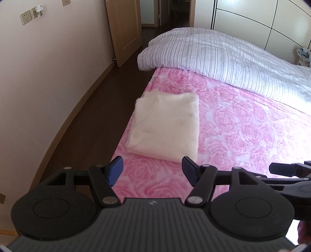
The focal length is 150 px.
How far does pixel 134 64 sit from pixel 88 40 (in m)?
0.78

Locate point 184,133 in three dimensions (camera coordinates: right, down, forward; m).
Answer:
(0.101, 0.025, 0.448)

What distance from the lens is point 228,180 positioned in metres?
0.09

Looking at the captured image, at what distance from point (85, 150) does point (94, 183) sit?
1230 mm

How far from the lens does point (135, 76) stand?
1699 millimetres

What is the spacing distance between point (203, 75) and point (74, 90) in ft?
3.92

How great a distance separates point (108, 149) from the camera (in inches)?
46.07

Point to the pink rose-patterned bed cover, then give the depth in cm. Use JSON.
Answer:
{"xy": [242, 123], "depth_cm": 54.0}

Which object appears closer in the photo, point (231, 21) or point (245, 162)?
point (245, 162)

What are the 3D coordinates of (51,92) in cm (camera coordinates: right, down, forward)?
(-85.4, -28.5, 96.2)

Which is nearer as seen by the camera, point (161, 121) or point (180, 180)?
point (180, 180)

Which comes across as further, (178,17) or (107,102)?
(178,17)

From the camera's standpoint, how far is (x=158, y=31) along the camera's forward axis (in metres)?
2.56

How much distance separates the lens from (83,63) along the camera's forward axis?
1253mm

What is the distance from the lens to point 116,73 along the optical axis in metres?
1.76

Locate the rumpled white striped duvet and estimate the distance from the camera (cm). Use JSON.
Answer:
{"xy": [223, 56], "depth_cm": 64.2}

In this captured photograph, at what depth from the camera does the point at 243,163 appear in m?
0.46

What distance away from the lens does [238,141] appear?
0.50 m

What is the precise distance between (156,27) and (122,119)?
8.612ft
